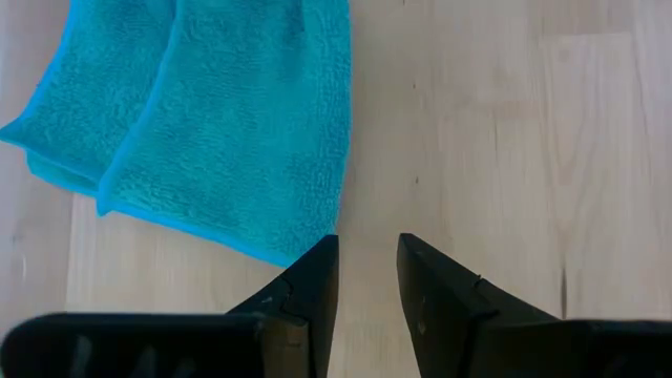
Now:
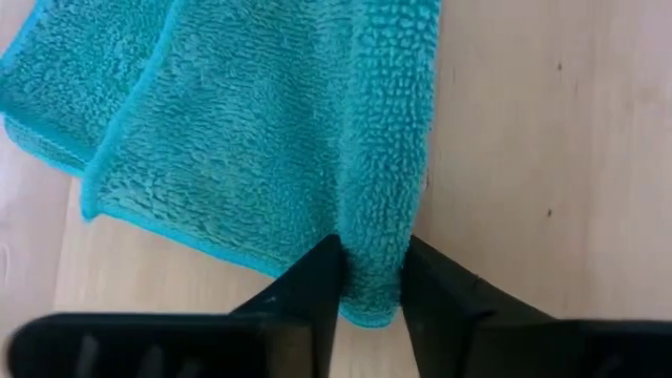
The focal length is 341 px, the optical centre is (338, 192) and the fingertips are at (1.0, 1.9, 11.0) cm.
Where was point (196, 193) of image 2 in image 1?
[183, 190]
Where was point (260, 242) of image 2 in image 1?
[227, 221]
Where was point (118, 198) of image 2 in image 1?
[125, 197]
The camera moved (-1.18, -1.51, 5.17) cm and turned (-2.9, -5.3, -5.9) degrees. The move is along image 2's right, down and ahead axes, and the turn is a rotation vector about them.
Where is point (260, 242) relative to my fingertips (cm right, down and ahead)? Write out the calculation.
In image 1: (227, 221)
Lens distortion: small
Without the rotation = (227, 221) rotated by (2.9, 5.3, 5.9) degrees = (260, 194)
Disparity in y = 194 - 242 = -48 px
Pixels from centre = 194 - 192 = 2 px
Depth = (focal length * move down - pixels from centre * move ahead) / disparity = (341 * (-1.51) - 2 * 5.17) / (-48) = (-514.91 - 10.34) / (-48) = -525.25 / (-48) = 10.9 cm
Right of the camera = (x - centre x) * depth / focal length = (260 - 338) * 10.9 / 341 = -2.5 cm
Down from the camera = (y - centre y) * depth / focal length = (242 - 192) * 10.9 / 341 = 1.6 cm
From the fingertips = (right, down, depth) - fingertips = (-2.5, 1.6, 10.9) - (1.0, 1.9, 11.0) = (-3.5, -0.3, -0.1) cm
Is that point where the fingertips would close? maybe
